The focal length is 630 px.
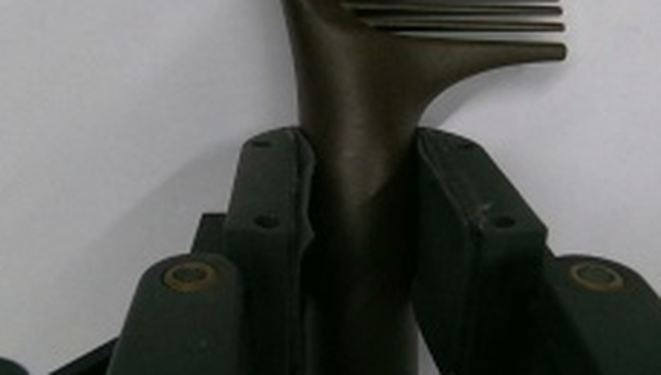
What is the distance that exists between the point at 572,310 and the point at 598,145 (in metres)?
0.055

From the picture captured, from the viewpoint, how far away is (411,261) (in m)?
0.090

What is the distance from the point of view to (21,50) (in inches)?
4.33

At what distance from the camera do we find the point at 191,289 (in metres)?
0.067

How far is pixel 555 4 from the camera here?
10.9cm

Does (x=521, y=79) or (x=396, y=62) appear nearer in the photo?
(x=396, y=62)

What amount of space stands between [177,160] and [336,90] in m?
0.036

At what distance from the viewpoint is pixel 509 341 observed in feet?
0.245

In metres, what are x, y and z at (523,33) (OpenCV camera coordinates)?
(0.032, -0.026, 0.106)

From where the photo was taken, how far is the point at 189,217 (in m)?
0.110

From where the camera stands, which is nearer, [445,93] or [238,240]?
[238,240]

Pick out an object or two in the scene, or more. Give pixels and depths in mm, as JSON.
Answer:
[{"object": "dark comb", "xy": [396, 10], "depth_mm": 92}]

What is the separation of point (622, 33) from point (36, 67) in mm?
104

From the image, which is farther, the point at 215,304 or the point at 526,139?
the point at 526,139

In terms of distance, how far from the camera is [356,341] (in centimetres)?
8.7

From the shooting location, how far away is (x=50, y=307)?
0.358 ft

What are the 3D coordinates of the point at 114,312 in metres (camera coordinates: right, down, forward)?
(-0.038, 0.022, 0.109)

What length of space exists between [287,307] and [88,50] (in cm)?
6.6
